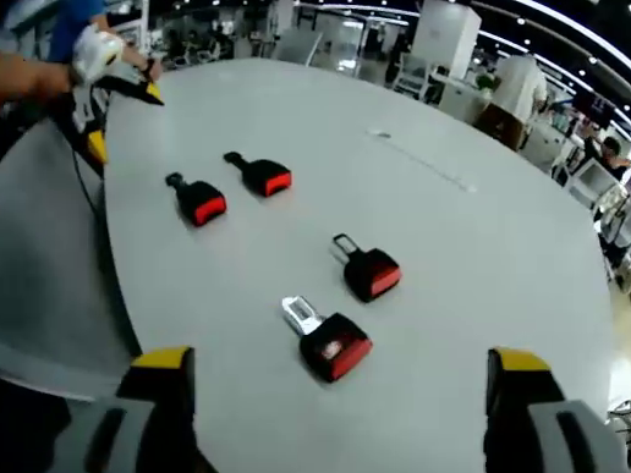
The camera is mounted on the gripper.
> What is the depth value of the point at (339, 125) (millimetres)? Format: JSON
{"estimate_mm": 640}
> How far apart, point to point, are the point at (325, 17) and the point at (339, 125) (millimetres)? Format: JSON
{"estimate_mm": 4551}
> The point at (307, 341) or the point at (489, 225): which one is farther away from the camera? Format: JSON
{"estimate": "point at (489, 225)"}
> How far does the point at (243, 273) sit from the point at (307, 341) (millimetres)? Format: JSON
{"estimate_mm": 113}
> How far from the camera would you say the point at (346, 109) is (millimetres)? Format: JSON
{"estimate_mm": 765}
